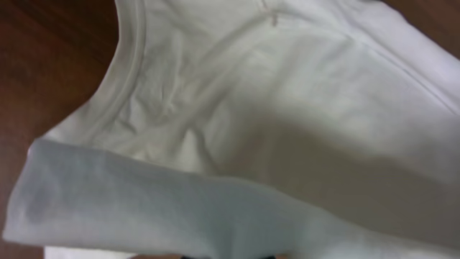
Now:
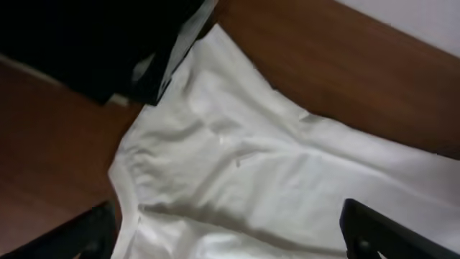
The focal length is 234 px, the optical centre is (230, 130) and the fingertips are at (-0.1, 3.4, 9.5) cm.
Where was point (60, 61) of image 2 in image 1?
out of view
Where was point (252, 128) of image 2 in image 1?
out of view
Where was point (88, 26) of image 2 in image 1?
out of view
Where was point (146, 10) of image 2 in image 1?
out of view
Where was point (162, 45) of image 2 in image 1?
out of view
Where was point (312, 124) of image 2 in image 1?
[365, 5]
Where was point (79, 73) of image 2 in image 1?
out of view
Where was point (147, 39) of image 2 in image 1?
out of view
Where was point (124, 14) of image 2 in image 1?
out of view
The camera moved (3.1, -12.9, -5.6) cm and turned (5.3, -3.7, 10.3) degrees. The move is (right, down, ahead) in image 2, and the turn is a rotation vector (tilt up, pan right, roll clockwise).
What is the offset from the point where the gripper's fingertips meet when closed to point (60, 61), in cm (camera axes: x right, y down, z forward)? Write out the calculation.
Same point in image 1: out of view, so can't triangulate
Depth by eye ≈ 25.2 cm
Right of the camera ≈ -18.7 cm
Down from the camera ≈ -7.5 cm
From the fingertips = (right, down, depth) - fingertips = (-18.7, -7.5, 25.2) - (-0.1, 3.4, 9.5) = (-18.6, -10.9, 15.7) cm
Between the fingers? no
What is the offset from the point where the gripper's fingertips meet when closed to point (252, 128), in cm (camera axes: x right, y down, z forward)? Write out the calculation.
Same point in image 1: out of view, so can't triangulate
Depth by eye ≈ 30.4 cm
Right of the camera = (x - centre x) * depth / focal length = (252 - 230) * 30.4 / 234 = 2.9 cm
Down from the camera = (y - centre y) * depth / focal length = (128 - 130) * 30.4 / 234 = -0.3 cm
From the fingertips = (right, down, depth) - fingertips = (2.9, -0.3, 30.4) - (-0.1, 3.4, 9.5) = (3.0, -3.7, 20.9) cm
Between the fingers? no
